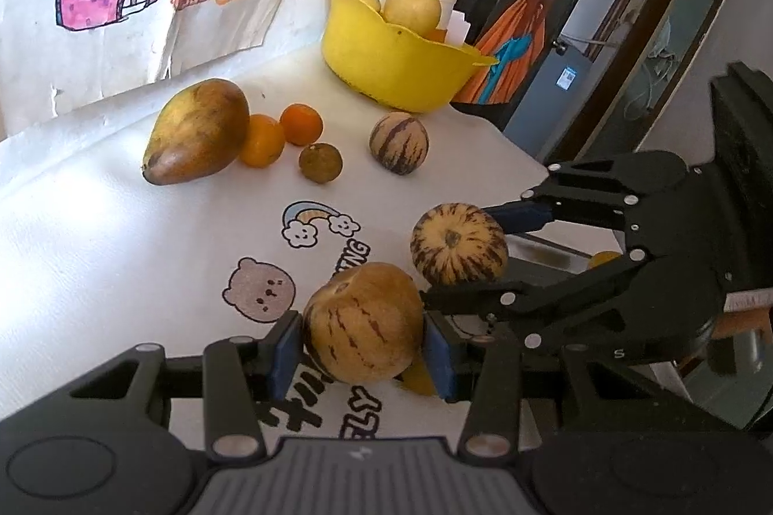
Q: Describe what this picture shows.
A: Two black robot grippers are each at a striped, tan-coloured fruit over a white printed surface, with more fruit and a yellow container behind them.
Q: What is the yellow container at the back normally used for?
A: It is used for holding things such as fruit.
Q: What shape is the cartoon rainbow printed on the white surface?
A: A curved arch
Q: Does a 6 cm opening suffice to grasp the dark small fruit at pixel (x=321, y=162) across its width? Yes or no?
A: Yes.
